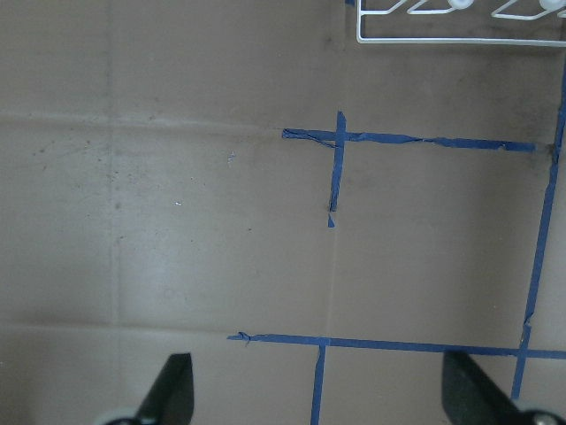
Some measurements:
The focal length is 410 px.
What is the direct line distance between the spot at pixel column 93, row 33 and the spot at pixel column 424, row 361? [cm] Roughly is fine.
Roughly 53 cm.
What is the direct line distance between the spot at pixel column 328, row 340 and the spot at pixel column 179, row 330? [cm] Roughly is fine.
Roughly 18 cm.
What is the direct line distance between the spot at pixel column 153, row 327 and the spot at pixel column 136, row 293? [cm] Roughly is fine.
Roughly 5 cm.
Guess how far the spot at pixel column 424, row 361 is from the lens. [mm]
Roughly 495 mm.
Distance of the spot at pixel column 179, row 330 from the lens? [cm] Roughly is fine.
Roughly 49 cm.
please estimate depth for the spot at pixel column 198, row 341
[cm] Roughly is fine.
Roughly 49 cm.
